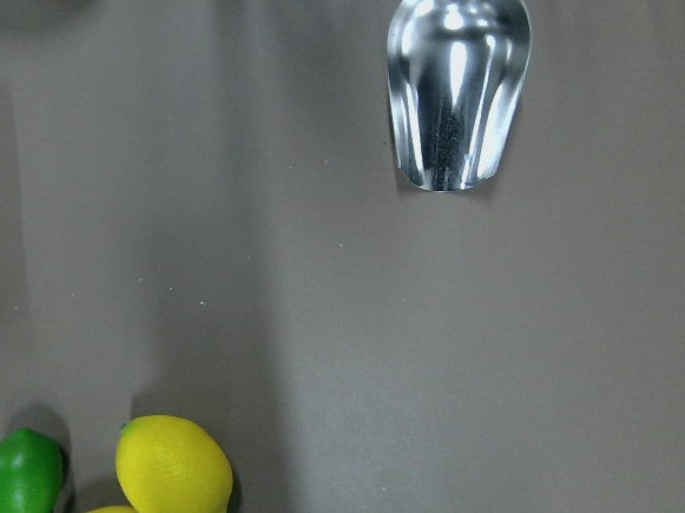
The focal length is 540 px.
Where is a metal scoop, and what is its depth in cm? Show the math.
Location: (458, 44)
Edges: (388, 71), (525, 71)
Apparent size = 525 - 388 = 137 px
True size ≈ 9.4 cm
Distance from the camera = focal length × true size / apparent size = 540 × 9.4 / 137 = 37.1 cm
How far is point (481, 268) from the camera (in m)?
0.404
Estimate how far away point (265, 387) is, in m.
0.413
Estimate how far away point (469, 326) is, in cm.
40.4
